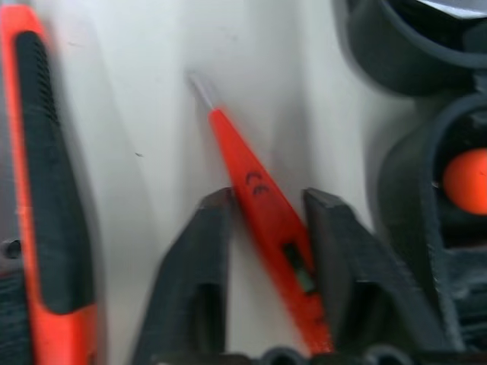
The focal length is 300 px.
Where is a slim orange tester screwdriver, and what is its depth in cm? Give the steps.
Position in the image: (266, 229)
Endpoints: (245, 218), (287, 201)
Size in the image = sqrt((287 - 245)**2 + (218 - 201)**2) = 45 px
Actual size ~ 1.5 cm
Distance = focal length * actual size / size in the image = 300 * 1.5 / 45 = 10.0 cm
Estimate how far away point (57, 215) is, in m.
0.080
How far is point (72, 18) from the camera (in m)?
0.105
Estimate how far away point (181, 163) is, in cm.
10.2
